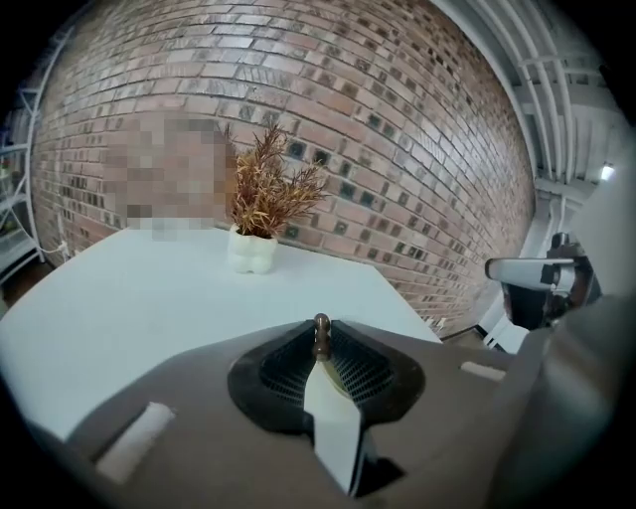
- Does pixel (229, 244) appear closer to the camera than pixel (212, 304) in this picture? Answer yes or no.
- No.
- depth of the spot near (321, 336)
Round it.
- 4 inches.
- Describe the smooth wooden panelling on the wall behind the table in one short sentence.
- The wall behind the table is made of bricks, not smooth wooden panelling.
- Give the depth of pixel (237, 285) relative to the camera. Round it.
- 10 inches.
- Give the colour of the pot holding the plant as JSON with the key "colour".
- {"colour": "white"}
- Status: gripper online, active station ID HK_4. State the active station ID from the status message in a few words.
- Station HK_4
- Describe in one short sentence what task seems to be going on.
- A gripper is holding a small brown, rounded object near a white table.
